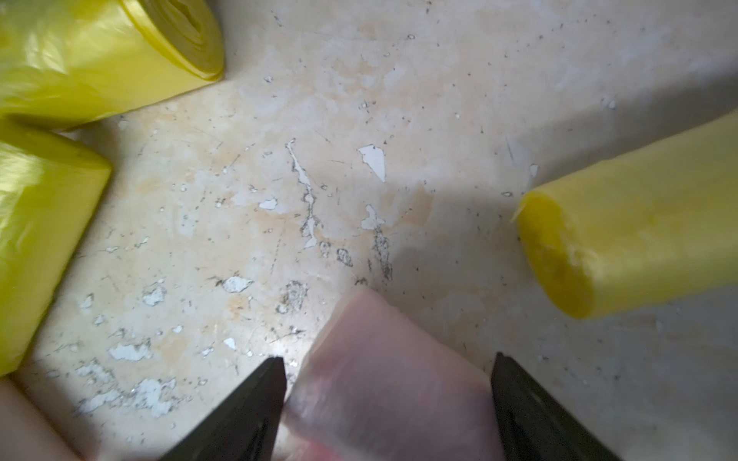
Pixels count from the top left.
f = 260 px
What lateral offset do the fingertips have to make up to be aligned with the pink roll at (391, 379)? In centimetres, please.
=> 0.3 centimeters right
